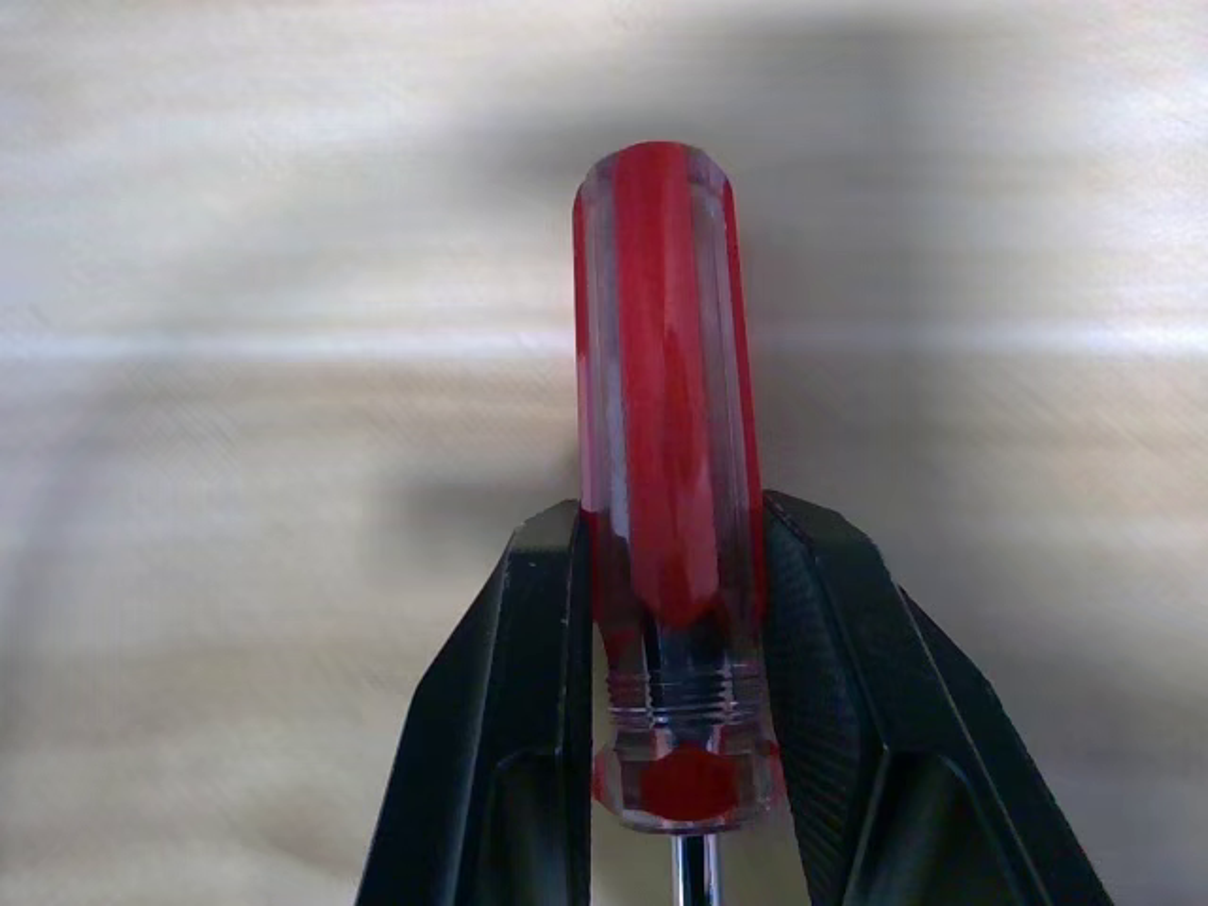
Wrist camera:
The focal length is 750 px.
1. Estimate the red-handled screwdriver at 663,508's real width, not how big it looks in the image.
0.9 inches.
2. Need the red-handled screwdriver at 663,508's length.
3.3 inches.
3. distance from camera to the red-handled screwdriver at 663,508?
3.4 inches.
